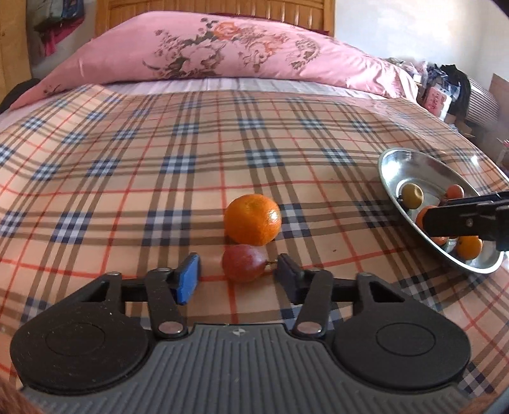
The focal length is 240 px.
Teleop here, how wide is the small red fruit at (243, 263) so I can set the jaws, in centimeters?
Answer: 2.8 centimeters
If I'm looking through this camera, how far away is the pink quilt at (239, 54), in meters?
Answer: 0.614 meters
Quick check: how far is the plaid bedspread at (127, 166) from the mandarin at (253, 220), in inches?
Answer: 7.1 inches
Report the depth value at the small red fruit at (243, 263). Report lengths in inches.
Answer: 5.7 inches
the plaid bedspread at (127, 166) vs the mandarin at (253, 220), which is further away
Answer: the plaid bedspread
